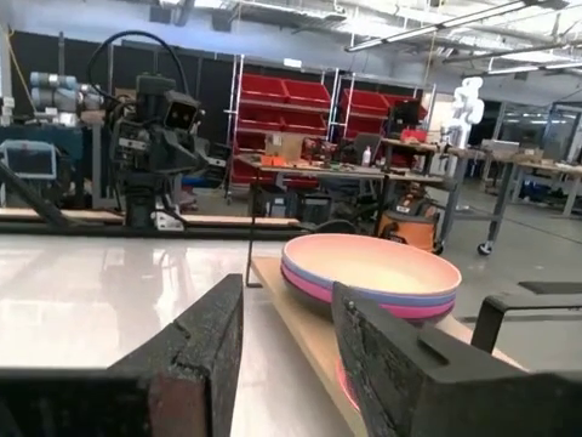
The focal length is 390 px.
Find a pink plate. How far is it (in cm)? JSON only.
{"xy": [381, 266], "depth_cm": 48.1}
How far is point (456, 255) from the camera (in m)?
3.328
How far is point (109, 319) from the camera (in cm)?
44.4
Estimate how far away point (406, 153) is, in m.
3.666
